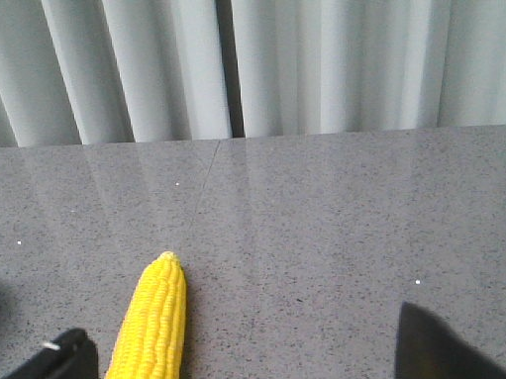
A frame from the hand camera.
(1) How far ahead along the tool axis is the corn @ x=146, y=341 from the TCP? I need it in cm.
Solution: Around 19 centimeters.
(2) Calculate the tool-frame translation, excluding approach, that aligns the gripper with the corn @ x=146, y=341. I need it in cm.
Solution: 7 centimeters to the left / 12 centimeters down.
